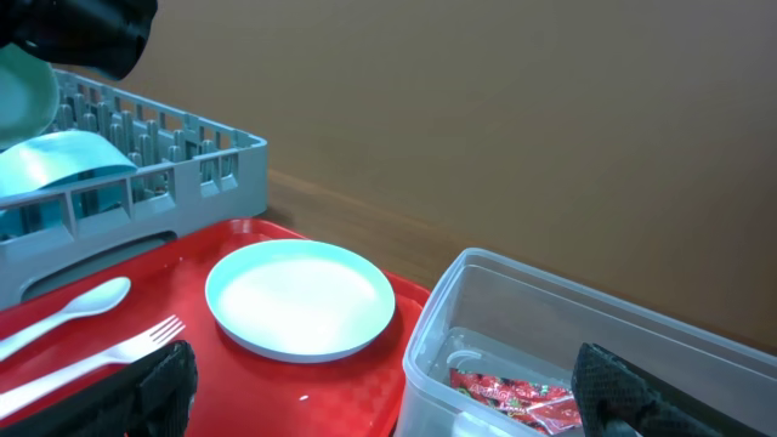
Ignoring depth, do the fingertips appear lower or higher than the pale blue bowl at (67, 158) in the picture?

The fingertips are lower in the picture.

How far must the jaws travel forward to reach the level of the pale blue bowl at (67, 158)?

Close to 24.1cm.

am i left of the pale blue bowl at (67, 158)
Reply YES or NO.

NO.

